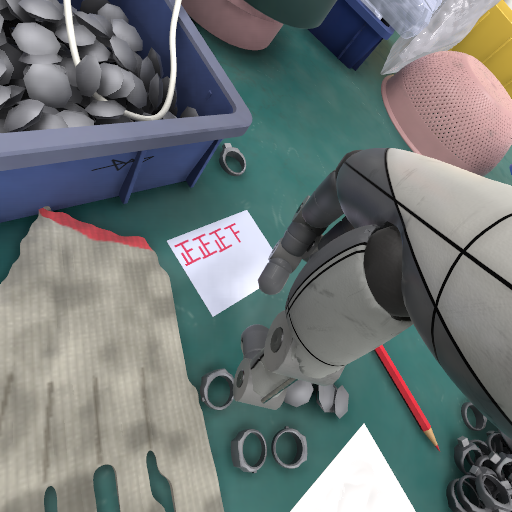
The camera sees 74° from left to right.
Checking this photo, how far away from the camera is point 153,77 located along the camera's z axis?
204 millimetres

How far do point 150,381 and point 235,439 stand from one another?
55 millimetres

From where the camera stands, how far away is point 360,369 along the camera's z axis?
248 millimetres

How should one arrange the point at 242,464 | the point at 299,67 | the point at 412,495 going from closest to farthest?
the point at 242,464, the point at 412,495, the point at 299,67

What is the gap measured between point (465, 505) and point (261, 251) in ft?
0.733

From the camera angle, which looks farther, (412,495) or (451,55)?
(451,55)

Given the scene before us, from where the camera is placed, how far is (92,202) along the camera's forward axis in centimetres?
19.9

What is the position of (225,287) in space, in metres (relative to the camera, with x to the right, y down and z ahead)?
(-0.020, 0.021, 0.220)

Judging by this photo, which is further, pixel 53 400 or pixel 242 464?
pixel 242 464

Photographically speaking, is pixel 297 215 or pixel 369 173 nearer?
pixel 369 173

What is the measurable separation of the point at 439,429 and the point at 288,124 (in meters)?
0.297

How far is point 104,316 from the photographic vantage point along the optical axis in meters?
0.171

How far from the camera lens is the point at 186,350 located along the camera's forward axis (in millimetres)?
190

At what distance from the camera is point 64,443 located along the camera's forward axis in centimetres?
14.2

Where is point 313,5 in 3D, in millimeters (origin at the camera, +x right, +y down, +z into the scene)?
(51, -224, 301)

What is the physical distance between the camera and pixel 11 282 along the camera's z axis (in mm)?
159

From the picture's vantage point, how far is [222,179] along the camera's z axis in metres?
0.259

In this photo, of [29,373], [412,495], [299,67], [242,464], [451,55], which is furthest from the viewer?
[451,55]

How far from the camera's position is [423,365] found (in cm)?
28.5

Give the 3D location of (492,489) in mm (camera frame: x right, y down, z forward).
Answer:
(175, 173, 250)

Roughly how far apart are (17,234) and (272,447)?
177 mm

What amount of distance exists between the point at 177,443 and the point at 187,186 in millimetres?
160

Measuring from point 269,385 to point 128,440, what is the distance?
75 millimetres
